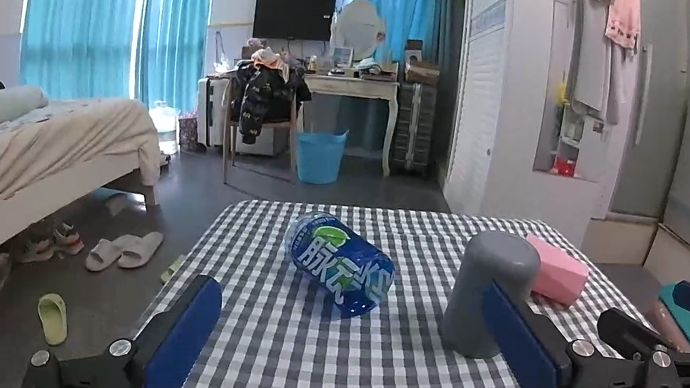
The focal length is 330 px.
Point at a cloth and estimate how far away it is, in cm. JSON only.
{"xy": [296, 385], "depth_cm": 21.7}
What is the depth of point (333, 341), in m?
0.27
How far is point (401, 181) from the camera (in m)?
2.43
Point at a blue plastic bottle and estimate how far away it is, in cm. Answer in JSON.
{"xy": [355, 270], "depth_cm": 27.8}
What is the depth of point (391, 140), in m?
2.47
